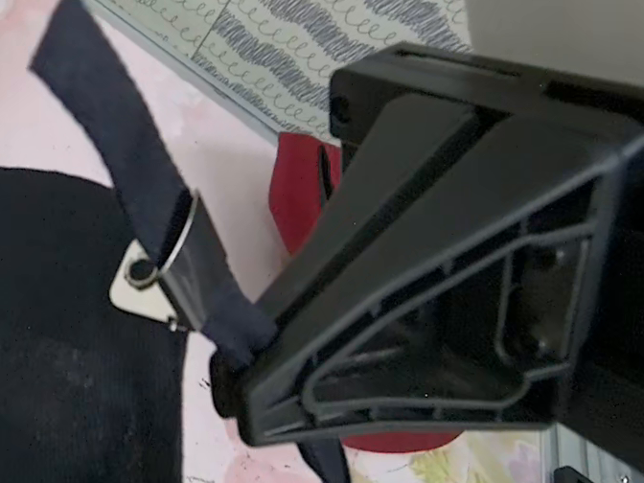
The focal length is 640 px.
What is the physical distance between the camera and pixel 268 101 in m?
0.693

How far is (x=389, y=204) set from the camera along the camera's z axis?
5.87 inches

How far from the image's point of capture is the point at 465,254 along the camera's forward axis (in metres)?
0.143

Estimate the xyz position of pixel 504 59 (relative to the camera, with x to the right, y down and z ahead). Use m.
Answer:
(0.040, -0.041, 0.179)

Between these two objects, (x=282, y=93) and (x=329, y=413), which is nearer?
(x=329, y=413)

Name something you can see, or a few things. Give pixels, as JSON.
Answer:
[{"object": "silver buckle", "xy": [164, 269]}]

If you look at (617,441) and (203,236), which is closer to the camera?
(203,236)

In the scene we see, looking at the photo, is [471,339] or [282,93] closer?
[471,339]

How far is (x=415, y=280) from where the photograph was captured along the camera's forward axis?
0.142 meters

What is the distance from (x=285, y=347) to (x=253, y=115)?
0.542 meters

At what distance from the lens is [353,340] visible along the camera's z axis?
0.135 metres

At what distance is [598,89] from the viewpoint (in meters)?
0.164

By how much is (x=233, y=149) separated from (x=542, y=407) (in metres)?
0.432

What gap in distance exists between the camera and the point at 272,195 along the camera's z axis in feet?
1.654

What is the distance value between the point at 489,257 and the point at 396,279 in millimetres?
19

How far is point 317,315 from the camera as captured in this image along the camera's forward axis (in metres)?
0.135

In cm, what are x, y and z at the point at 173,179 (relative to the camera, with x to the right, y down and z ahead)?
(-2.4, -1.0, 10.5)

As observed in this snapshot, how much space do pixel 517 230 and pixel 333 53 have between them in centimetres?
53.3
